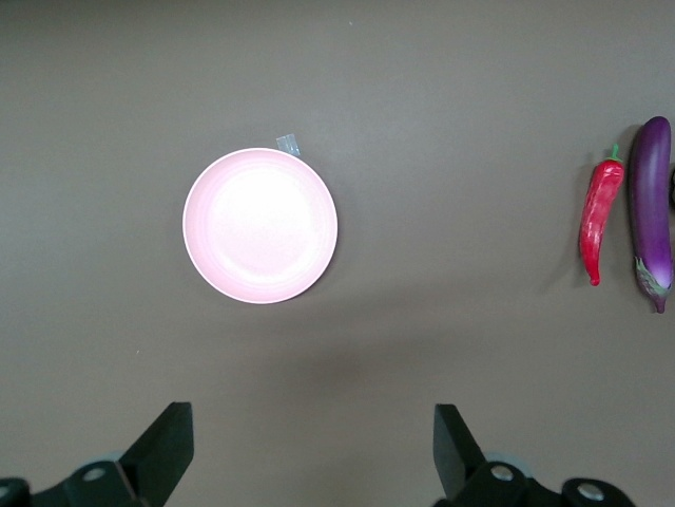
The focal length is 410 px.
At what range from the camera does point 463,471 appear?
0.375 feet

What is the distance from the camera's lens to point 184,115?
0.53 m

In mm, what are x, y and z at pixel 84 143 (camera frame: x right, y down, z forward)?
(-337, -151, 533)

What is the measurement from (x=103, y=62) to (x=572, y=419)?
788mm

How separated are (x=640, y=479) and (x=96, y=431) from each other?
77.1cm

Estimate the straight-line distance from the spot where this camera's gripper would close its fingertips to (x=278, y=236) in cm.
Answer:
38.8

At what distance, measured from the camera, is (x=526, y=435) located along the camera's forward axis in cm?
56.6

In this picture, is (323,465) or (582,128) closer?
(582,128)

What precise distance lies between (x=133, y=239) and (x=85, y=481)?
0.50 metres

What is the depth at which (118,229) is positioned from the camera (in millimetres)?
545

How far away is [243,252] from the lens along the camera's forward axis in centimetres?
53.8

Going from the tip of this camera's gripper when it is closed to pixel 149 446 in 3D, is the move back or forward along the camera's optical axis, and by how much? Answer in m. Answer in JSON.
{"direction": "back", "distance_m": 0.047}

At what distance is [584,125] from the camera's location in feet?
1.71

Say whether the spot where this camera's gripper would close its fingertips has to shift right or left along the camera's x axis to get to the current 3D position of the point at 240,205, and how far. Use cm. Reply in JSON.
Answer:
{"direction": "left", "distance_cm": 11.9}

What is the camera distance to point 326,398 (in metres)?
0.56

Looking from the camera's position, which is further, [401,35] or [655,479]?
[655,479]

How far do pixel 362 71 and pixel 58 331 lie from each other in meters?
0.54

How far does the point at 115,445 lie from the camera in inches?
22.74

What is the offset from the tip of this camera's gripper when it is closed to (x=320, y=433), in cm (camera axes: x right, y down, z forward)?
(-1.9, 18.3, 40.7)

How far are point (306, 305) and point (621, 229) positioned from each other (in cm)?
43.1

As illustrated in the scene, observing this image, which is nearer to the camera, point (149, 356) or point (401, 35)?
point (401, 35)

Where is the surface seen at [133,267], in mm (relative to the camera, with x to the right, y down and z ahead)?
(-280, 13, 550)

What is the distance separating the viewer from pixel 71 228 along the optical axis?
545mm

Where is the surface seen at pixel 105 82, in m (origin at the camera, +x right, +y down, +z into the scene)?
(-0.304, -0.226, 0.524)

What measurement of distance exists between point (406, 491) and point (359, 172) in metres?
0.45
